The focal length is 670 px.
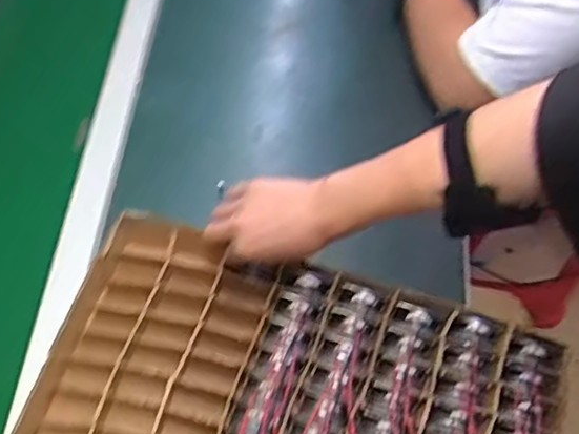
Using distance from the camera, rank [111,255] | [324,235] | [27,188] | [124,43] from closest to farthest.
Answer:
1. [324,235]
2. [111,255]
3. [27,188]
4. [124,43]

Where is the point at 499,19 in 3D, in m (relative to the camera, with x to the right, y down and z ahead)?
(0.219, -0.207, 0.784)

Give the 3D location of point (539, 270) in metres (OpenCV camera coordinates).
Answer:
(0.467, 0.107, 1.352)

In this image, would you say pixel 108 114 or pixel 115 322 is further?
pixel 108 114

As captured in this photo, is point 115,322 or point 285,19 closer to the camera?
point 115,322

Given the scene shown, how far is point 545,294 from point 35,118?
1.087 meters

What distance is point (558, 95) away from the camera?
453mm

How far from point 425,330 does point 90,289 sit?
320 mm

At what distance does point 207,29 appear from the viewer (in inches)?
36.94

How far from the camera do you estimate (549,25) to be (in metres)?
0.763

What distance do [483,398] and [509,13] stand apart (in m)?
0.415

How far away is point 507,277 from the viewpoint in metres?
1.402

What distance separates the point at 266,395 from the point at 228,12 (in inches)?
21.65

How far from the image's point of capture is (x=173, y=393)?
58.6cm

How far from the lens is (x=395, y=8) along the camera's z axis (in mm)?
925

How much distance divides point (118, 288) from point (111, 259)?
0.099 feet

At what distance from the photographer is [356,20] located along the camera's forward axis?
921mm

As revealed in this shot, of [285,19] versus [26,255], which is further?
[285,19]

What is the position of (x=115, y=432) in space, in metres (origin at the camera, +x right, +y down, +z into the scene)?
(-0.155, 0.191, 0.566)

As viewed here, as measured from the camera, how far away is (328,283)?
66.1 cm

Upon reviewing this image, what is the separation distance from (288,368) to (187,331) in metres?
0.101

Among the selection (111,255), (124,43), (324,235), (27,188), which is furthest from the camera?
(124,43)

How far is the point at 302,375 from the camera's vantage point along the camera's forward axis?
24.04 inches
